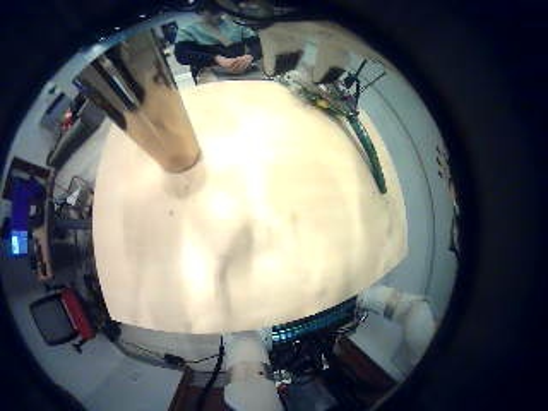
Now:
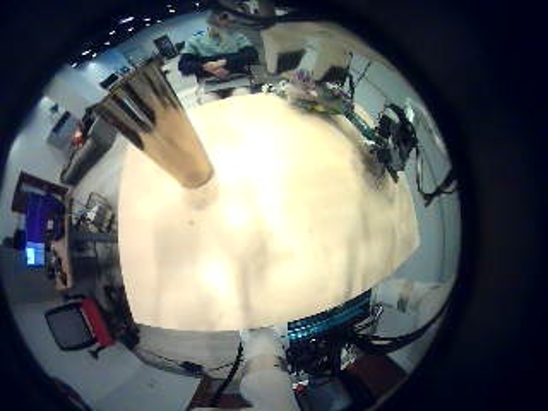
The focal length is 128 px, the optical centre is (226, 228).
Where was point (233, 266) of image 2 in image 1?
[215, 263]
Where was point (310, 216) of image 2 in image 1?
[303, 215]
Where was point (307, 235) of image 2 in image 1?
[297, 234]
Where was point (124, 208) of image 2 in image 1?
[99, 192]
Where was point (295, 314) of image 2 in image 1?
[280, 318]
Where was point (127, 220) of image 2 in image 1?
[103, 206]
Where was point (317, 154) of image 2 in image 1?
[315, 151]
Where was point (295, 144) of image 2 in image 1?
[293, 137]
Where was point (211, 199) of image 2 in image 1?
[195, 186]
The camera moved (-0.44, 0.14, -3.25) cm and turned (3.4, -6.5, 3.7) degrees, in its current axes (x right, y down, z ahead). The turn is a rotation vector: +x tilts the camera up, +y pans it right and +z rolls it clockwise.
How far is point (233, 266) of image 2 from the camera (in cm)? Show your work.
In image 1: (215, 263)
Lens distortion: small
Without the rotation = (215, 263) rotated by (-3.4, 6.5, -3.7) degrees = (232, 271)
Parallax in y = 271 - 266 = 5 px, too small to triangulate
Depth: about 29.0 cm
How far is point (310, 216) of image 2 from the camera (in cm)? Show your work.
In image 1: (303, 215)
Lens distortion: too large to triangulate
Depth: about 27.3 cm
